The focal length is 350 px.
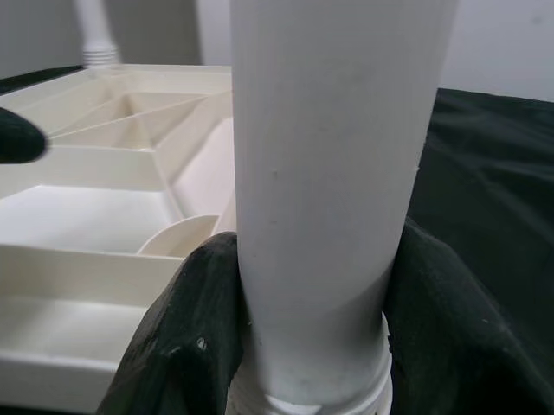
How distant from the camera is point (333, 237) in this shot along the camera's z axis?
0.063m

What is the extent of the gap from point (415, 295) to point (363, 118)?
36mm

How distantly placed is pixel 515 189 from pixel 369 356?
28.7 cm

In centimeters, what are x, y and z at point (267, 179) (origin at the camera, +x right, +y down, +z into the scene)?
(-0.2, -0.4, 6.2)

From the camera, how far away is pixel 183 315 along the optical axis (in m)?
0.061

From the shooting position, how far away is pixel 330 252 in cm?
6.4

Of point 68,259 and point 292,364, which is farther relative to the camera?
point 68,259

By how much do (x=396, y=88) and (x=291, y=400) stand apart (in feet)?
0.228

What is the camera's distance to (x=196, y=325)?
0.059 metres

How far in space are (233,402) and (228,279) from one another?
0.120 feet

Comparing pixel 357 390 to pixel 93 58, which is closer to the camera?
pixel 357 390

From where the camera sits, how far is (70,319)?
6.11 inches

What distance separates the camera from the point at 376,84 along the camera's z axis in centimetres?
5.5

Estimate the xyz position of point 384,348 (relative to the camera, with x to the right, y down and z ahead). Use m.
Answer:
(0.026, 0.036, 0.084)

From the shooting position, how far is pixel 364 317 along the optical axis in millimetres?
74

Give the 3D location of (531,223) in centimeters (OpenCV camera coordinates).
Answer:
(18.2, 1.6, 25.0)

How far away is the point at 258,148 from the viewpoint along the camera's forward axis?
0.062m

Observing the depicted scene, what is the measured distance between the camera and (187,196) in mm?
265

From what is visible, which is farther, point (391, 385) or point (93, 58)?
point (93, 58)

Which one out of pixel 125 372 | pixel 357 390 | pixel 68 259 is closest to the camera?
pixel 125 372

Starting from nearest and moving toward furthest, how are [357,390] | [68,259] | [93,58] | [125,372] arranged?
[125,372] < [357,390] < [68,259] < [93,58]

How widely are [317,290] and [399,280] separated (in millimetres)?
19

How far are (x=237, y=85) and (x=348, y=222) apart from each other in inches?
1.24
